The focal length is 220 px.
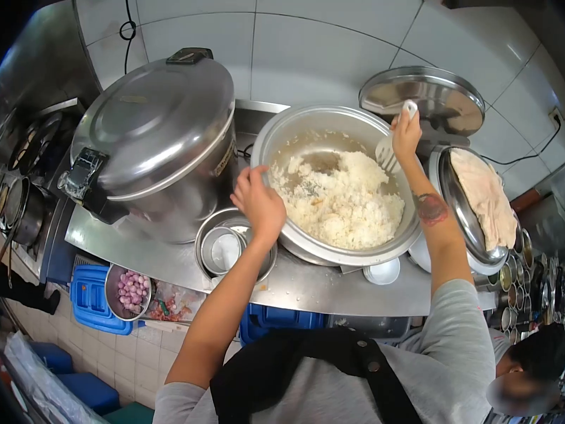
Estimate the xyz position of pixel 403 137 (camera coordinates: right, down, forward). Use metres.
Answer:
(0.255, -0.162, 0.395)

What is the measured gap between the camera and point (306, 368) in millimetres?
205

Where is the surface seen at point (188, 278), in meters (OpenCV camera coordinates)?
(-0.275, 0.189, 0.567)

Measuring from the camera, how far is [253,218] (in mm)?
374

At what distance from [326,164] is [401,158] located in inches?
10.54

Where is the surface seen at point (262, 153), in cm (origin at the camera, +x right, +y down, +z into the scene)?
(-4.3, -12.7, 45.9)

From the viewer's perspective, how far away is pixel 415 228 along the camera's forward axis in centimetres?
42.9

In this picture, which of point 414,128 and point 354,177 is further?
point 354,177

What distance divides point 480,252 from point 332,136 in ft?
1.823

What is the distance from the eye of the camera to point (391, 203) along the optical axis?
530 millimetres

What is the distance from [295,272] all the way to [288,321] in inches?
13.45

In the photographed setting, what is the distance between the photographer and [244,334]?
0.742 meters

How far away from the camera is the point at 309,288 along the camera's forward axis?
59.8 cm

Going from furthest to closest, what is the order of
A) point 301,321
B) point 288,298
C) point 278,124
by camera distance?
point 301,321 → point 288,298 → point 278,124

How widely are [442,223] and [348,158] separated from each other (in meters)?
0.349

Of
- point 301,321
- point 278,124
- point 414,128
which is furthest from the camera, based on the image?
point 301,321

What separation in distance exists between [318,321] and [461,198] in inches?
27.65

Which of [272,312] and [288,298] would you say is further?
[272,312]

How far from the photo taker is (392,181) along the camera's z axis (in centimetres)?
57.4

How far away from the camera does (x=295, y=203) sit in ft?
1.823

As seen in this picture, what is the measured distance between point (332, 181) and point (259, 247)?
31.5cm

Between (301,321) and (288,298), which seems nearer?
(288,298)

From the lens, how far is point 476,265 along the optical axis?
39.6 centimetres
